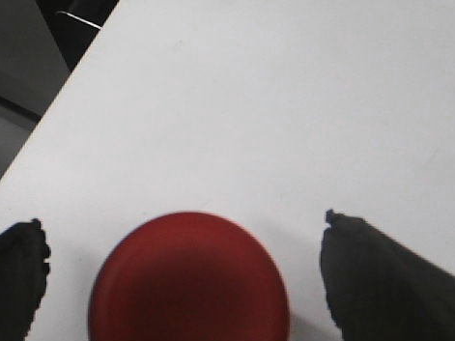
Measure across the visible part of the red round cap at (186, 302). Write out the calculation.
True span ≈ 3.9 cm
Endpoints: (90, 302), (288, 302)
Apparent span = 288 − 90 = 198 px
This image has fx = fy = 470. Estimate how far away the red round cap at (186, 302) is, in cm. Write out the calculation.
Depth = focal length × true span ÷ apparent span = 470 × 3.9 ÷ 198 = 9.3 cm
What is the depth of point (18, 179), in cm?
18.0
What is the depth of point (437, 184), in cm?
17.8
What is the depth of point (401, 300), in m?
0.082
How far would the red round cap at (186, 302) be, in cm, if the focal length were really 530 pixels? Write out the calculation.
Depth = focal length × true span ÷ apparent span = 530 × 3.9 ÷ 198 = 10.4 cm
